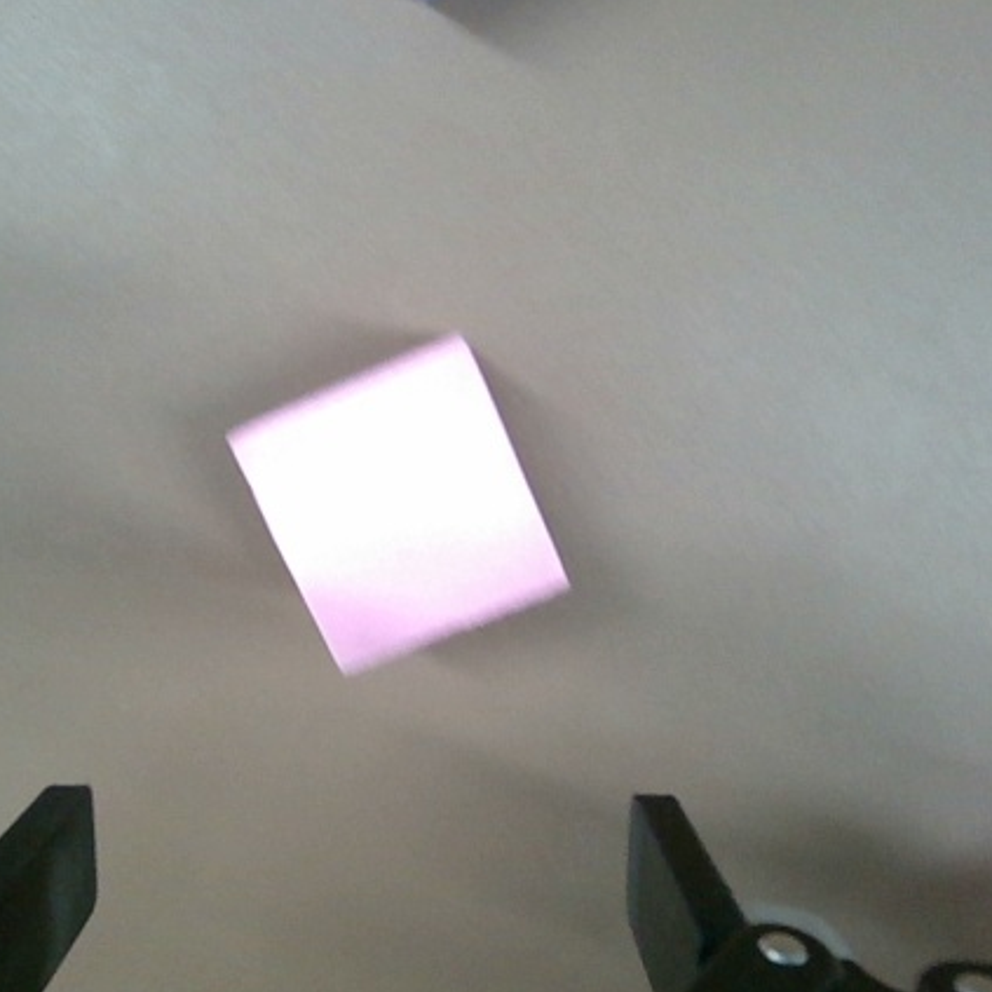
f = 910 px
How far to the left or right of where the gripper is pointing is the pink block at column 390, row 486, in mm? Use signs: + is right.
+4

To aim straight at the pink block at column 390, row 486, how far up or down in the gripper's frame should the gripper travel, in mm? Count down as positive.
-60

